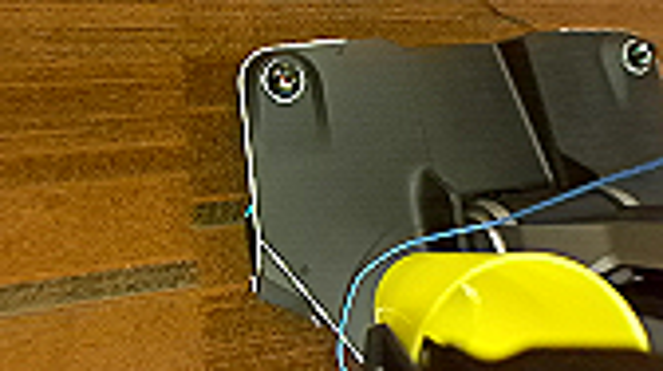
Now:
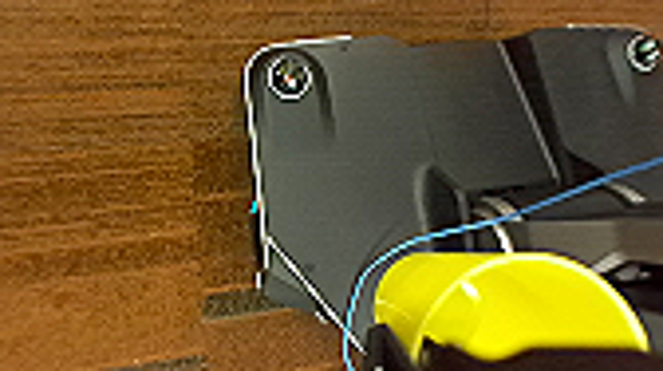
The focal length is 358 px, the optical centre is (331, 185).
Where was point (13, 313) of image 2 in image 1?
out of view
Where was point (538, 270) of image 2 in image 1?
on the gripper
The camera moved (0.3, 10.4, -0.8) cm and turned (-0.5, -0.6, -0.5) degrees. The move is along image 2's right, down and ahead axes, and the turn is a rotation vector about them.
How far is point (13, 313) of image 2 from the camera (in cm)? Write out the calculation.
Same point in image 1: out of view, so can't triangulate
Depth by eye ≈ 61.6 cm
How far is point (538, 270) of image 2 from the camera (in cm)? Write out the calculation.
Same point in image 1: it moves with the camera, so can't triangulate
Depth by eye ≈ 14.1 cm
